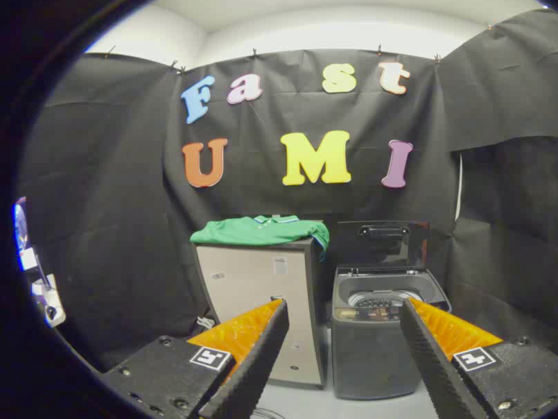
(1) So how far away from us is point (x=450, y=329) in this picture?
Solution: 0.074 meters.
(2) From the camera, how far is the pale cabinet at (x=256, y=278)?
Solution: 0.630 meters.
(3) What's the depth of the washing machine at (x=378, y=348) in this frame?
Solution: 0.523 meters.
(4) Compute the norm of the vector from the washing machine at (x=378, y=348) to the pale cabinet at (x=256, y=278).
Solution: 0.461 meters.
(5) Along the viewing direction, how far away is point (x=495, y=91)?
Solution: 0.423 meters.
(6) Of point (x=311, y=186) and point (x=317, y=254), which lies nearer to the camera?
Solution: Point (x=317, y=254).
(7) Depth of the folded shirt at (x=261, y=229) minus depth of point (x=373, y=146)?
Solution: -0.357 meters.
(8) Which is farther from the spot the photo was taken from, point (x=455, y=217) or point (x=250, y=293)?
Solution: Point (x=455, y=217).
